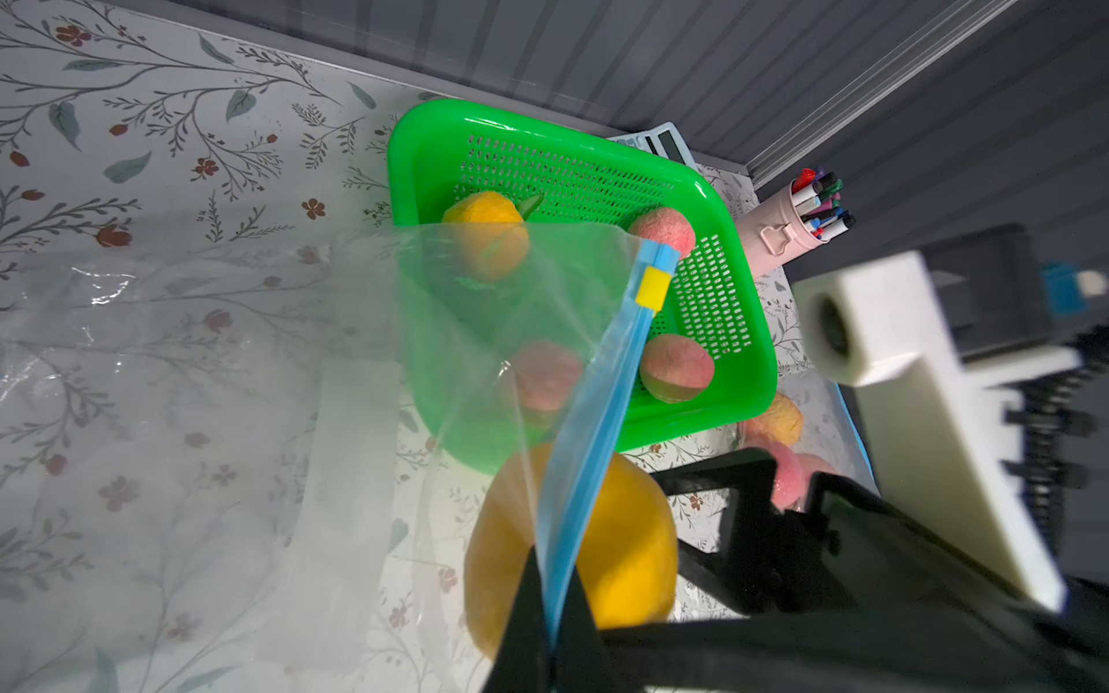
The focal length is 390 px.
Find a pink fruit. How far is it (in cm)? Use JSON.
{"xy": [676, 364], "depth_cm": 38.0}
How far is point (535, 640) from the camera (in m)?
0.066
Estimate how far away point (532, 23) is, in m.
0.405
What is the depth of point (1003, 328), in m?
0.086
